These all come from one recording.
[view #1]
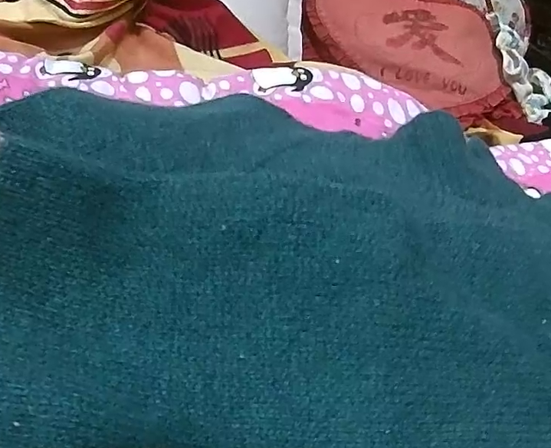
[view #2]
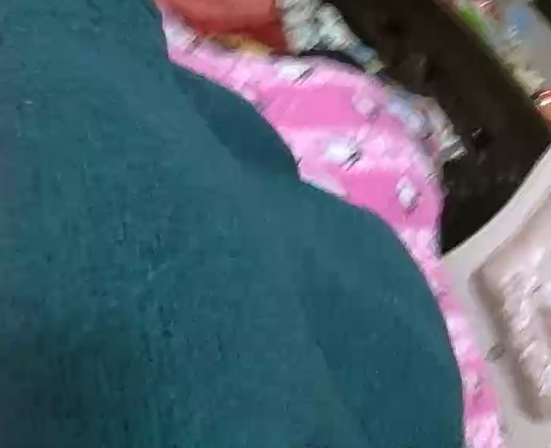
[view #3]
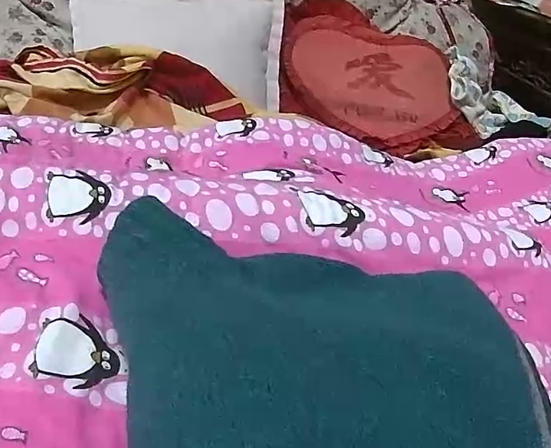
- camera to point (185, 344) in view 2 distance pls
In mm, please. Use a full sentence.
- Looking through the camera, point (185, 344) in view 2 is about 72mm away.
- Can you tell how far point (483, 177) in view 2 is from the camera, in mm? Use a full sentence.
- The camera is separated from point (483, 177) in view 2 by 948mm.
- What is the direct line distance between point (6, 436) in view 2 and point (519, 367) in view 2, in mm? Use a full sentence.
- Point (6, 436) in view 2 and point (519, 367) in view 2 are 804mm apart.
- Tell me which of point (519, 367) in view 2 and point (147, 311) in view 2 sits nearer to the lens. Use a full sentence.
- Out of point (519, 367) in view 2 and point (147, 311) in view 2, closest to the camera is point (147, 311) in view 2.
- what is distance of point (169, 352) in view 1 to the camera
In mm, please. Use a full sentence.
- Relative to the camera, point (169, 352) in view 1 sits at a depth of 110mm.
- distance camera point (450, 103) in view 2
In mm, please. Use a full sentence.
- The distance between the lens and point (450, 103) in view 2 is 1011mm.
